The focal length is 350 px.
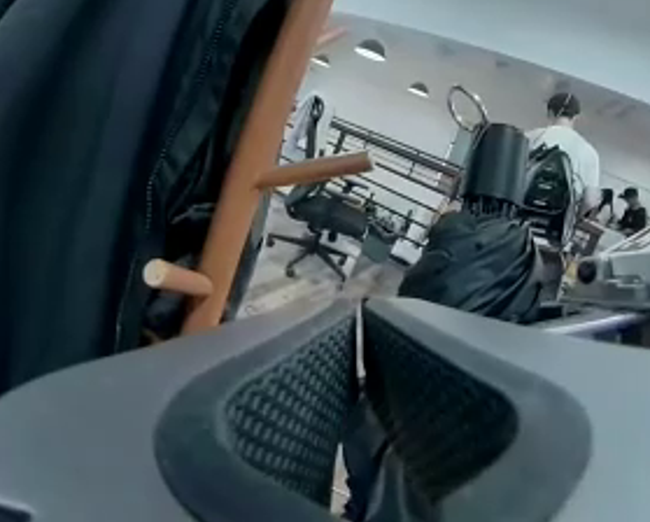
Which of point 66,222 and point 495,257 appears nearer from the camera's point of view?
point 495,257

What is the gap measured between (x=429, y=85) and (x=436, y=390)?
4649mm

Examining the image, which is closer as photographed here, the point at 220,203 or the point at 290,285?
the point at 220,203

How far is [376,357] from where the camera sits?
112 mm

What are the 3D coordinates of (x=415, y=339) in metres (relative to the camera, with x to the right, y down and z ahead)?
(0.022, 0.020, 0.091)

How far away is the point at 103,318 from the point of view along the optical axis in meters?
0.282

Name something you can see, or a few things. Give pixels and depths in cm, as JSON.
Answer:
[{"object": "rack", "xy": [299, 38], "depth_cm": 22.5}]

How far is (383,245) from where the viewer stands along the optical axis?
318.6cm

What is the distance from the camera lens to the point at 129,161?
0.229m

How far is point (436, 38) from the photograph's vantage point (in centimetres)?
270.5

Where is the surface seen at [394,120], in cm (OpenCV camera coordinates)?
(93.6, -183.6, 435.0)

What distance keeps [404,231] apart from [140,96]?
128.37 inches

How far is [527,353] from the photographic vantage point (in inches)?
2.92

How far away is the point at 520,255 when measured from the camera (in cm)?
19.2

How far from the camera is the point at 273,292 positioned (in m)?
2.169

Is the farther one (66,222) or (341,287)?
(341,287)

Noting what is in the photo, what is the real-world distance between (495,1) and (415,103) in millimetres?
1879

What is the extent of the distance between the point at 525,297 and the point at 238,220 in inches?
8.45
